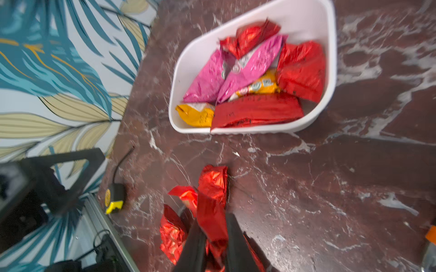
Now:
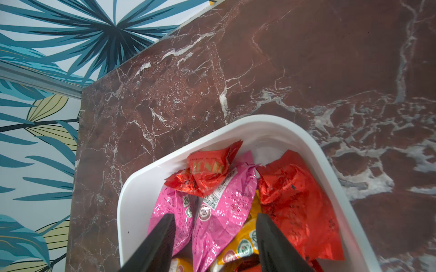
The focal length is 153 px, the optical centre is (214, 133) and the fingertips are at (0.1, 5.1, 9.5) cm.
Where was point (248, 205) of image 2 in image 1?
[268, 61]
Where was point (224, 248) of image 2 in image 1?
[242, 86]
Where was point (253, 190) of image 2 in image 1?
[275, 52]
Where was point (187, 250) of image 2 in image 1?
[214, 98]
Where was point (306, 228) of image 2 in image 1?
[302, 69]
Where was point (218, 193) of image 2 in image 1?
[250, 54]
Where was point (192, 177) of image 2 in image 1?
[237, 39]
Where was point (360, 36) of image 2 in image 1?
out of view
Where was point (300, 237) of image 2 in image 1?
[296, 73]
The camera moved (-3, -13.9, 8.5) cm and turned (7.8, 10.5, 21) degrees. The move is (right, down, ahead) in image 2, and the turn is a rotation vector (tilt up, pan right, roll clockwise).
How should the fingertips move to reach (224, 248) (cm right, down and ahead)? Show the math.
In image 1: (242, 86)
Lens distortion: small, but non-square pixels can throw off triangulation
Depth ≈ 14.7 cm
Right of the camera ≈ 1.0 cm
Down from the camera ≈ 10.3 cm
From the fingertips = (right, down, depth) - fingertips = (1.0, 10.3, 14.7) - (0.1, 5.1, 9.5) = (0.9, 5.2, 5.2) cm
Between the fingers? no
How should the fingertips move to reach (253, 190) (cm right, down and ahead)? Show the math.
In image 1: (275, 52)
Lens distortion: small, but non-square pixels can throw off triangulation
Depth ≈ 14.4 cm
Right of the camera ≈ 3.7 cm
Down from the camera ≈ 5.0 cm
From the fingertips = (right, down, depth) - fingertips = (3.7, 5.0, 14.4) - (0.1, 5.1, 9.5) = (3.6, -0.1, 4.9) cm
Between the fingers? no
